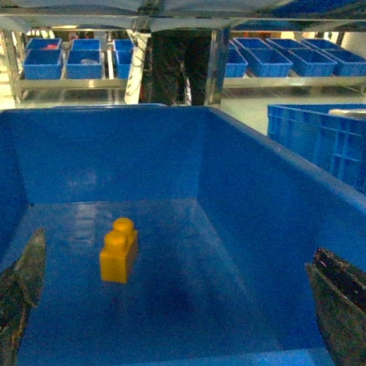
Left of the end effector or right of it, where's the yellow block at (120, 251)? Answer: left
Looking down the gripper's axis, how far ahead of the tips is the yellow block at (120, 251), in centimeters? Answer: 21.4 centimeters
